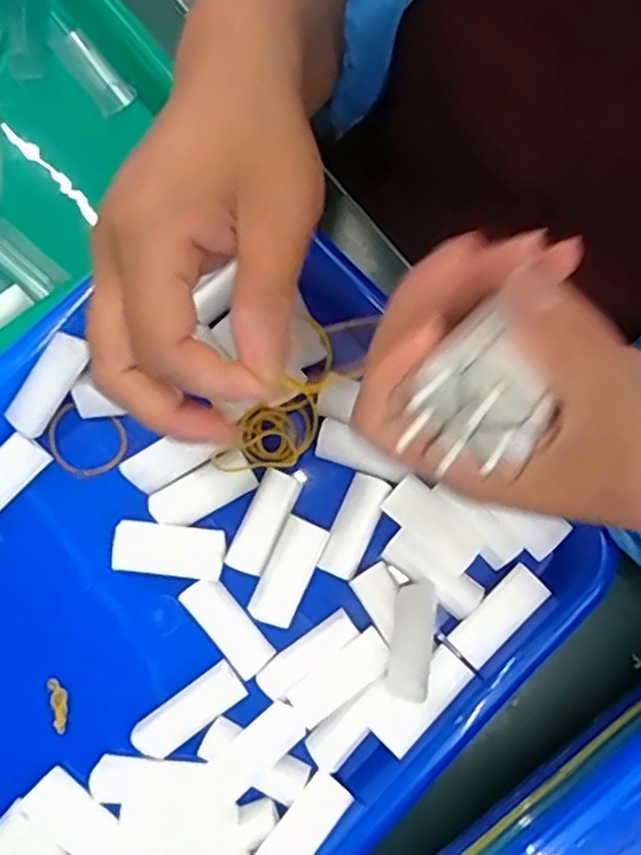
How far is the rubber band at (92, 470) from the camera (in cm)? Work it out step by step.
Edge pixels: (46, 440), (128, 440)
Physical size ≈ 3.7 cm
Apparent size = 128 - 46 = 82 px
Focal length ≈ 680 px
Depth = focal length * physical size / apparent size = 680 * 3.7 / 82 = 30.7 cm
